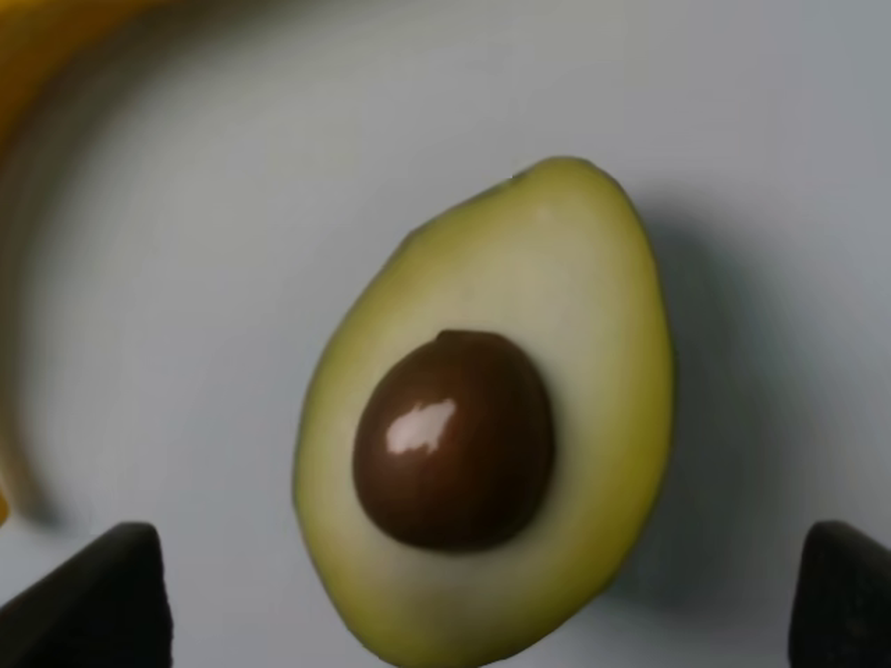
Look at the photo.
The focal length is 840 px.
### Work out how far left or right the avocado is from the claw.
right by 0.2 cm

### What's the camera depth reading for the avocado?
13.1 cm

### up or down, tool frame, gripper line to the avocado, how far
up by 1.2 cm

